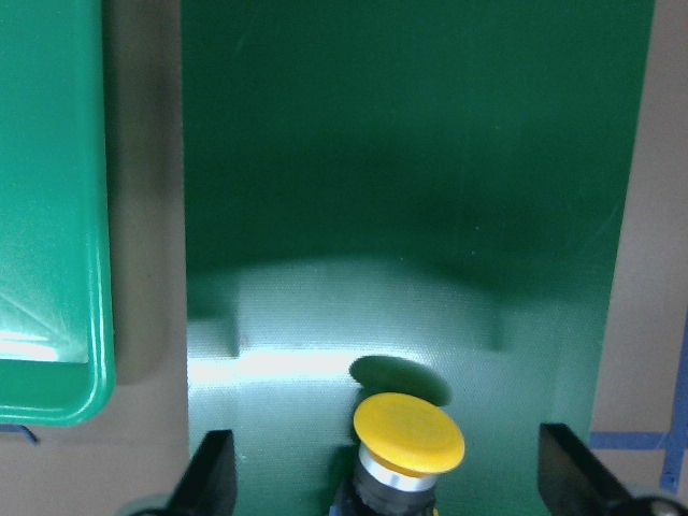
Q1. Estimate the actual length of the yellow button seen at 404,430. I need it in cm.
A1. 4

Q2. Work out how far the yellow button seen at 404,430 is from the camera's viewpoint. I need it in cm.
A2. 17

